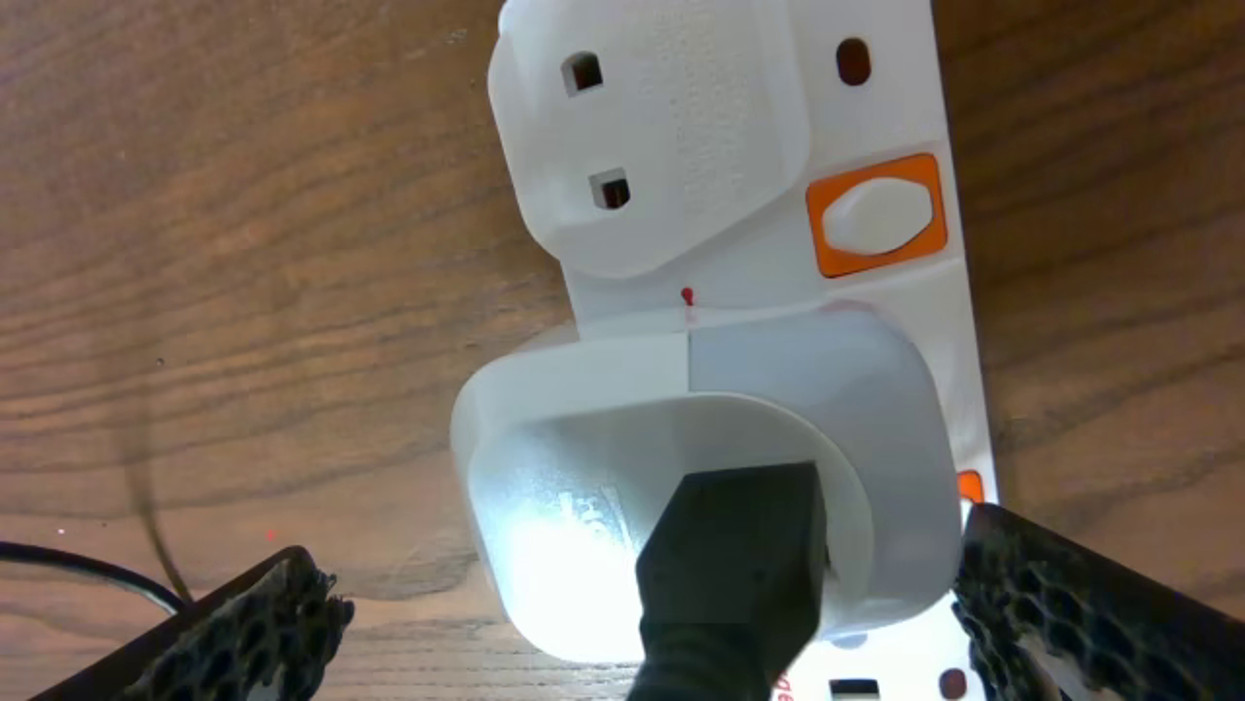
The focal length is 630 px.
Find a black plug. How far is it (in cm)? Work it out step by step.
Location: (732, 557)
Edges: (639, 582), (821, 582)
Span in the image = 821 − 639 = 182 px
Real span ≈ 1.7 cm
Depth = focal length × real span ÷ span in the image = 630 × 1.7 ÷ 182 = 5.9 cm
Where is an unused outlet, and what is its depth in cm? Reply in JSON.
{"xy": [611, 191], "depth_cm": 10.7}
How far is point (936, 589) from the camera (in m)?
0.080
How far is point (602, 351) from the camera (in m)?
0.084
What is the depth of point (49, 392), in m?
0.186
